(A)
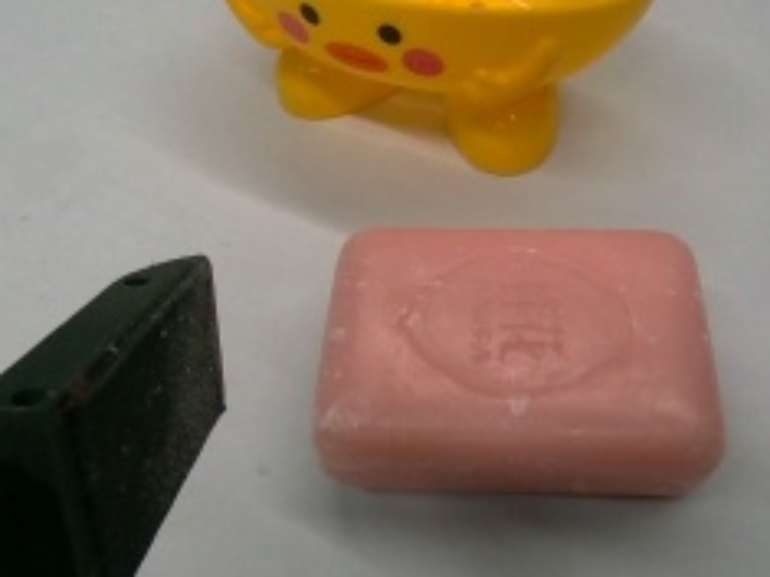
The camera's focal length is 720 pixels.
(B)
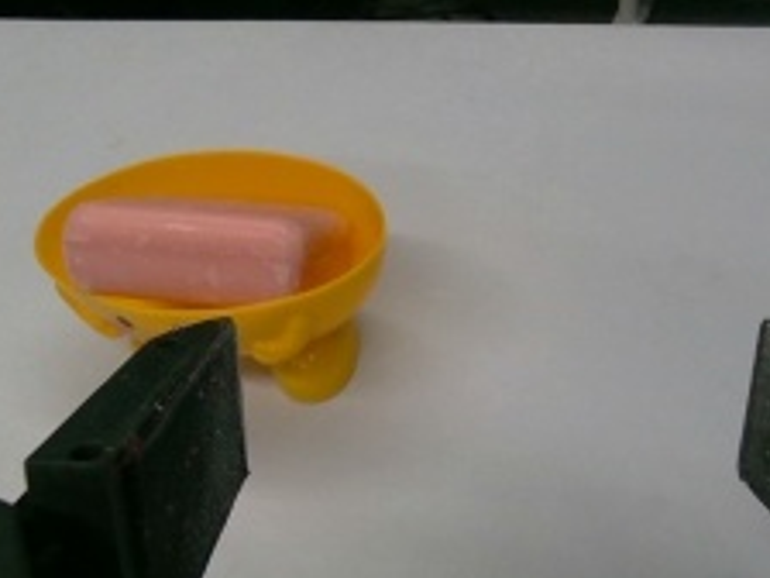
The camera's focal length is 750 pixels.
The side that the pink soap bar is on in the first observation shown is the right.
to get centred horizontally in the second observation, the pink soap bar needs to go right.
